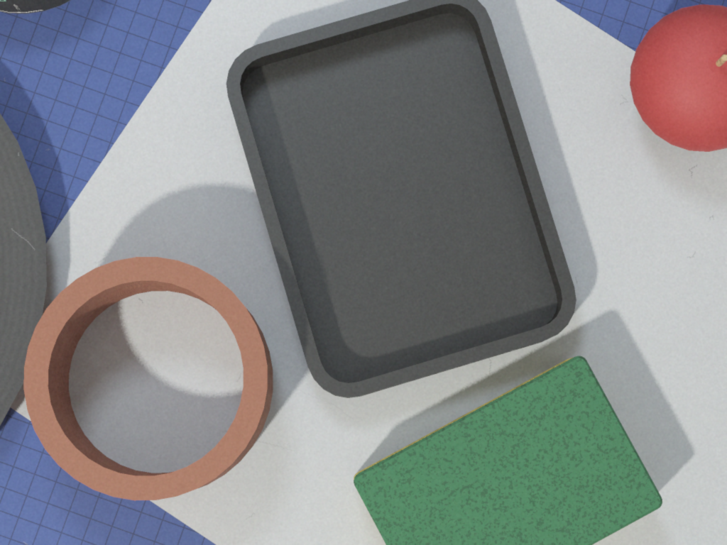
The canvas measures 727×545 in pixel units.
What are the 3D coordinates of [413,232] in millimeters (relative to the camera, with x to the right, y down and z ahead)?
(21, -17, 694)

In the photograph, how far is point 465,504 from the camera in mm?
656

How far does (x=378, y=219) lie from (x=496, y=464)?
11.5 cm

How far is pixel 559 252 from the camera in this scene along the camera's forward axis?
677mm

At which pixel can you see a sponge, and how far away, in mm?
(516,471), 657 mm

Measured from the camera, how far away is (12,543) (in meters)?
0.683

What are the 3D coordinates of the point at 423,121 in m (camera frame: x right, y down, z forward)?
(0.025, -0.064, 0.698)

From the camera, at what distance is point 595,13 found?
0.707 metres

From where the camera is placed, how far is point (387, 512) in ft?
2.150

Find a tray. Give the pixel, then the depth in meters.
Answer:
[400, 194], 0.695 meters

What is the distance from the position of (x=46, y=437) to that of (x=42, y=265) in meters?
0.077

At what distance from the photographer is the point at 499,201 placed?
2.281 ft

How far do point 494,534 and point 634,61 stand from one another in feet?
0.653

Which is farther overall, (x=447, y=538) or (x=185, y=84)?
(x=185, y=84)

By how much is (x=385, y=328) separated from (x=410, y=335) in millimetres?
11

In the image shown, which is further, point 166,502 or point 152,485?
point 166,502

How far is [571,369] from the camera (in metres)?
0.661

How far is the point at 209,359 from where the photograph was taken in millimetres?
691
